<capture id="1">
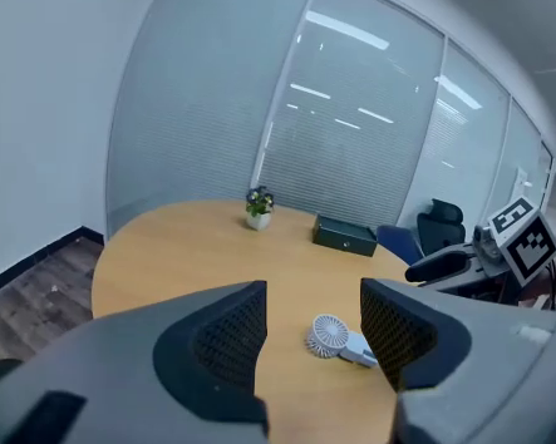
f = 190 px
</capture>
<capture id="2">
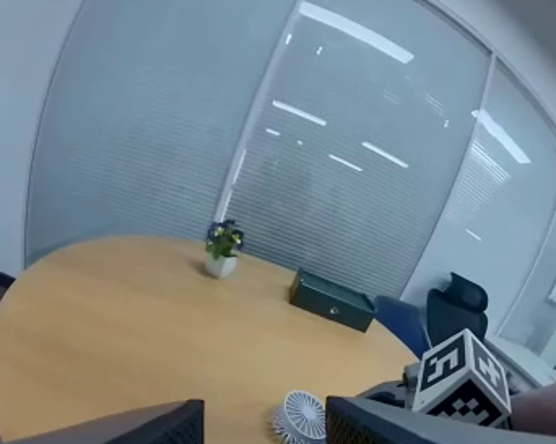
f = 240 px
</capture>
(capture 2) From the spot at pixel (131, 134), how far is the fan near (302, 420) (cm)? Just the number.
136.0
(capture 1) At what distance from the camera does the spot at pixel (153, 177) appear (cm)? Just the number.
125.7
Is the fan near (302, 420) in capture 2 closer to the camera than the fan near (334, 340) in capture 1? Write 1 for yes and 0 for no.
1
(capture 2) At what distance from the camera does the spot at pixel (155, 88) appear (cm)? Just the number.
110.7
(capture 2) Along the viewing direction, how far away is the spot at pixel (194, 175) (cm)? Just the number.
117.1
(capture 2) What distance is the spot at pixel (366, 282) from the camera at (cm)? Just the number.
131.5
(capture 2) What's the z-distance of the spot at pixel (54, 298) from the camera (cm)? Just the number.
31.7
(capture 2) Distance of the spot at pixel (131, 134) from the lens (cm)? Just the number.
112.2
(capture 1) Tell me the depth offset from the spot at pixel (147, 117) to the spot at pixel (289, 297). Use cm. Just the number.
-66.0
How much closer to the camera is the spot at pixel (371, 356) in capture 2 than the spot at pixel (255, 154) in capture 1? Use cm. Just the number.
64.2
